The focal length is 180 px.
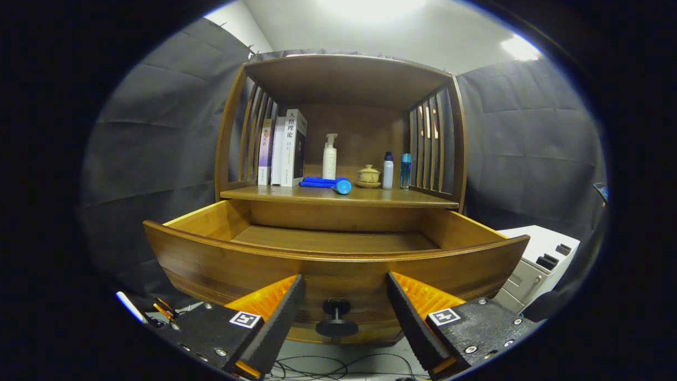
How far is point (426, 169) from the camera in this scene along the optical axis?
20.42 inches

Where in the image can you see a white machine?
[537,264]

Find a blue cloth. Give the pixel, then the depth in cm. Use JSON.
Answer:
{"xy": [319, 182], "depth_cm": 53.0}

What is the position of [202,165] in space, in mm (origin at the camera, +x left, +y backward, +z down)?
(734, -764, -166)

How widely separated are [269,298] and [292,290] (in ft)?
0.063

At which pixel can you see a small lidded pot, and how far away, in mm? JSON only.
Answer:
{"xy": [368, 175], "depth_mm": 557}

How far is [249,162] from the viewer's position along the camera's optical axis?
46.8 cm

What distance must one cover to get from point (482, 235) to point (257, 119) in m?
0.637

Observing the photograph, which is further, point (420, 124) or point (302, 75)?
point (420, 124)

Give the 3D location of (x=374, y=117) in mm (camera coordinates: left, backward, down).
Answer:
(-140, -645, -328)

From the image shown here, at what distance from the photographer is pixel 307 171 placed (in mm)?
669

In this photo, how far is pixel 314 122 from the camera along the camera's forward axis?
2.120 feet

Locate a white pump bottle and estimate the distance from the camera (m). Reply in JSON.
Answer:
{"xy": [329, 157], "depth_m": 0.563}

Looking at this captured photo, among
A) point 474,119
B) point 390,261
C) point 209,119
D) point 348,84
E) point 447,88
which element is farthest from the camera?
point 474,119

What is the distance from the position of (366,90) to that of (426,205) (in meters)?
0.441

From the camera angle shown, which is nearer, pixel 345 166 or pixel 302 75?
pixel 302 75

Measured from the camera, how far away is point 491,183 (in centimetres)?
84.2

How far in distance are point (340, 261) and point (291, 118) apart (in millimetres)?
486

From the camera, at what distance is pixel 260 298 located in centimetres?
9.0

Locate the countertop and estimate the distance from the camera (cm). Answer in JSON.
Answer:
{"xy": [402, 199], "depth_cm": 36.7}

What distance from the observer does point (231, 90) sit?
0.301m

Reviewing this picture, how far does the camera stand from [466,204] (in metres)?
0.984
